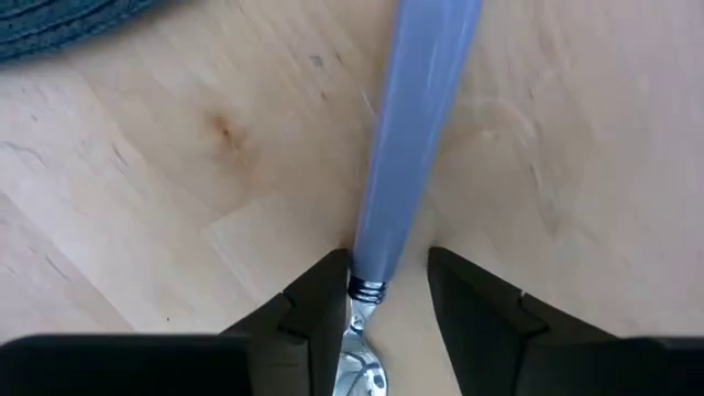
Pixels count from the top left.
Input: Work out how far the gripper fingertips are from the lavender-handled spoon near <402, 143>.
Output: 42 millimeters
